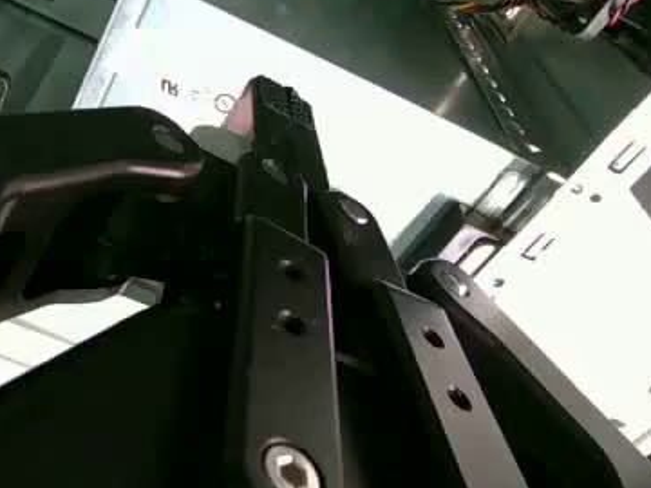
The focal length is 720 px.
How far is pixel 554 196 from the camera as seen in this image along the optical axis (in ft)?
0.725

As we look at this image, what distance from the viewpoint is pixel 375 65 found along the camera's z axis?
22.3 cm

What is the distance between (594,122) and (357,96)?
0.082 meters

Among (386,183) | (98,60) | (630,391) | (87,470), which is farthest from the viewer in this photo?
(630,391)

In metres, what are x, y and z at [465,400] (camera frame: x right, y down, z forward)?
(0.016, 0.018, 0.090)

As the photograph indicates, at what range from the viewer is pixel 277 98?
0.508 feet

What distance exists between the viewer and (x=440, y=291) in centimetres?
12.1

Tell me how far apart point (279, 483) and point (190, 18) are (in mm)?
156

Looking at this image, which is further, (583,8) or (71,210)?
(583,8)

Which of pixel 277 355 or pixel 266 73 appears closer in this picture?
pixel 277 355

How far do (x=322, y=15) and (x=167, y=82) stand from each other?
61 mm

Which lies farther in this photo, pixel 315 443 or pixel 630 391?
pixel 630 391

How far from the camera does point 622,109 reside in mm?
208

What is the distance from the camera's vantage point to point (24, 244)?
0.091m

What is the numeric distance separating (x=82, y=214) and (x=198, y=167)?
2.1 centimetres

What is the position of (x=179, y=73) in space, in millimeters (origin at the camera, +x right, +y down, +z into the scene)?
(-42, -50, 202)

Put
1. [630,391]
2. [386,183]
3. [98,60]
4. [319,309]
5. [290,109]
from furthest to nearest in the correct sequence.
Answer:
[630,391], [386,183], [98,60], [290,109], [319,309]

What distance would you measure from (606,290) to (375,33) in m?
0.307

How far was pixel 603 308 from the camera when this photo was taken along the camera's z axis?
0.500 m

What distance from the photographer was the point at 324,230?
0.121 metres

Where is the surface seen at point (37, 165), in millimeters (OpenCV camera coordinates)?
(-38, -10, 89)

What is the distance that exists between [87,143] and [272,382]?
47 mm

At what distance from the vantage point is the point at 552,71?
0.275m
